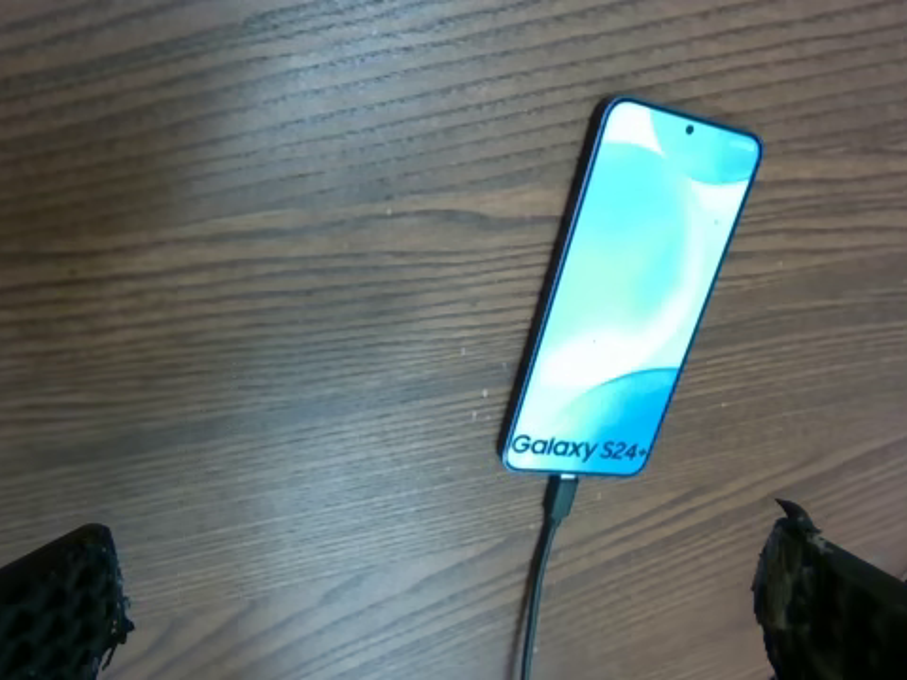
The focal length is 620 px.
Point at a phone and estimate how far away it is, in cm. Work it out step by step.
Position in the image: (669, 167)
Edges: (579, 473), (684, 114)
Size in pixels = sqrt((684 - 579)^2 + (473 - 114)^2) = 374 px
Actual size ≈ 15.5 cm
Depth = focal length * actual size / size in pixels = 620 * 15.5 / 374 = 25.7 cm
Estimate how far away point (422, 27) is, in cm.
20.2
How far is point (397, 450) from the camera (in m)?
0.259
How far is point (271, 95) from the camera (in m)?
0.197
